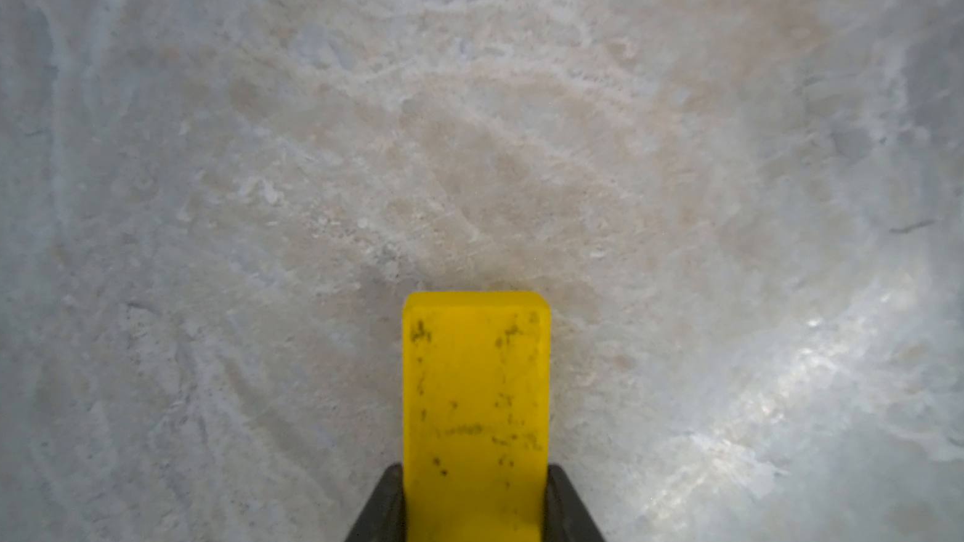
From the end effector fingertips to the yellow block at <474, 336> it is 36 mm.
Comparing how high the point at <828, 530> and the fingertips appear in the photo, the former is lower.
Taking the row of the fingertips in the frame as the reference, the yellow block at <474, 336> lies above it.
